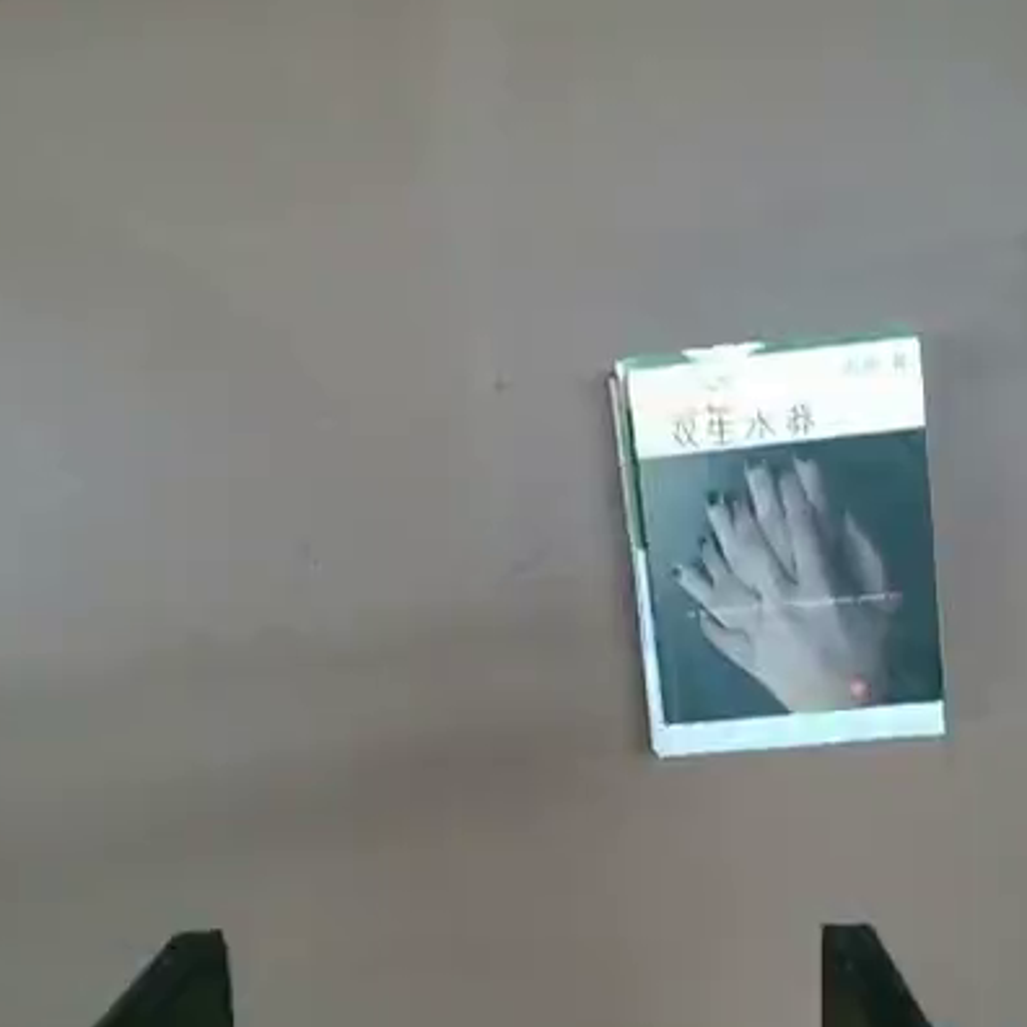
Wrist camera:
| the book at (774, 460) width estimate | 6.8 inches. |
